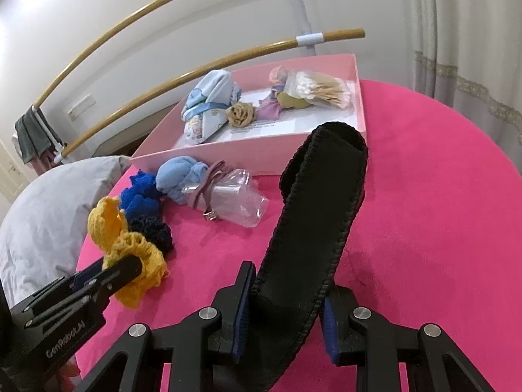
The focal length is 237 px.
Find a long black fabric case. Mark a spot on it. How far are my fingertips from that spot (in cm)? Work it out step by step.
Where the fingertips would meet: pixel (284, 276), depth ≈ 12.9 cm
Long black fabric case: pixel (316, 200), depth ≈ 9.6 cm
Forward = object depth - fingertip depth = 9.6 - 12.9 = -3.3 cm
Right of the fingertips ≈ 1.3 cm
Down from the fingertips ≈ -4.1 cm
Distance = sqrt(forward^2 + right^2 + down^2) = sqrt((-3.3)^2 + 1.3^2 + (-4.1)^2) = 5.4 cm
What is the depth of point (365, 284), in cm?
15.0
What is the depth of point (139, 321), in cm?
16.9
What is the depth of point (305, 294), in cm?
9.1
